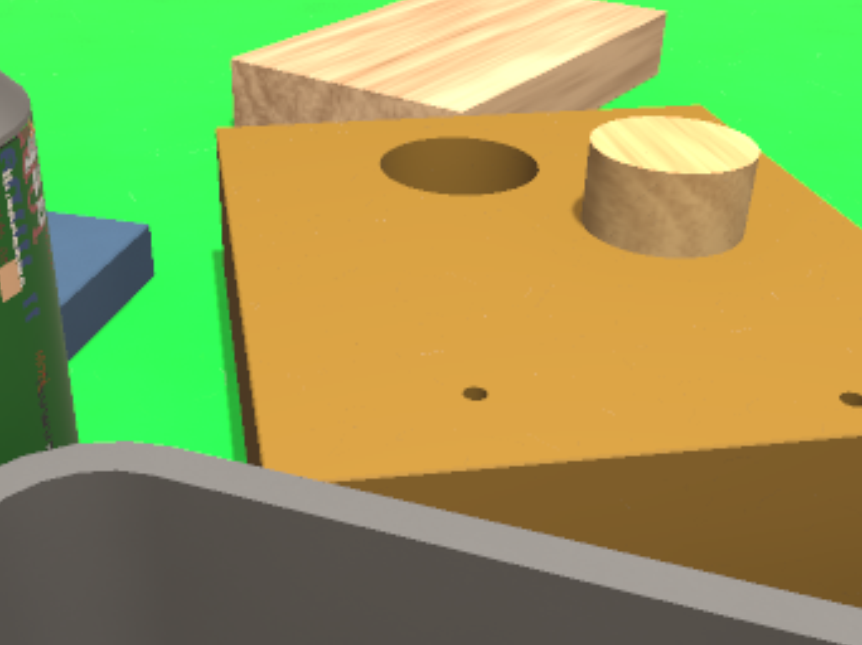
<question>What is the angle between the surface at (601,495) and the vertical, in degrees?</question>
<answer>0</answer>
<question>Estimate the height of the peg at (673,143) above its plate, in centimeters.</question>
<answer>2</answer>
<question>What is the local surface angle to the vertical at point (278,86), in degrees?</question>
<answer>0</answer>
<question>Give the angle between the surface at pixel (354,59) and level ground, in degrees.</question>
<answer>0</answer>
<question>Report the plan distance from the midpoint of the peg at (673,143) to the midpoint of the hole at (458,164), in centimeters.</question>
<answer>7</answer>
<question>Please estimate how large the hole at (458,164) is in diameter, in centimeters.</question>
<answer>5</answer>
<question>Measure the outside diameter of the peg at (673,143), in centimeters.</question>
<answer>4</answer>
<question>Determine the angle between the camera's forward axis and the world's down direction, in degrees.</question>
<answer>61</answer>
